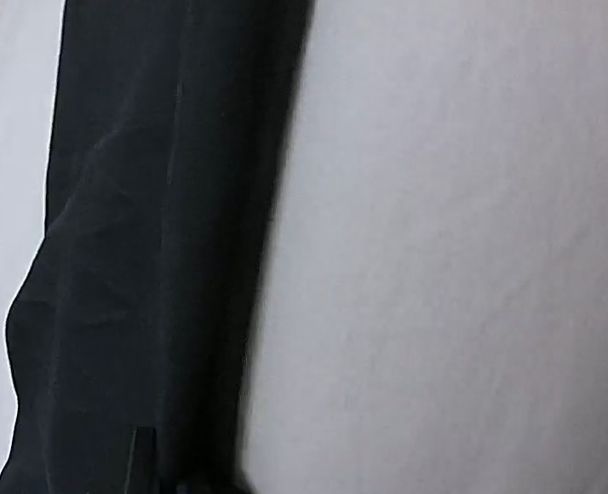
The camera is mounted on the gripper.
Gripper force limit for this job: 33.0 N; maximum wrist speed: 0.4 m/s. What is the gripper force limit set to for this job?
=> The gripper force limit is 33.0 N.
Please give distance of the spot near (x=548, y=139) from the spot at (x=429, y=481).
=> ~0.061 m
Let me know the depth of the spot at (x=213, y=236).
=> The spot at (x=213, y=236) sits about 0.120 m away.
Depth to the spot at (x=193, y=437), please.
=> Somewhere near 0.116 m.
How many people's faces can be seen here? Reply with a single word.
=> Zero
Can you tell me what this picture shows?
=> A length of dark, nearly black material with some creases runs from top to bottom on the left, against a pale, greyish-white surface that looks like cloth.
Work out how far the spot near (x=548, y=139) is from the camera's viewpoint.
=> Its depth is about 0.077 m.
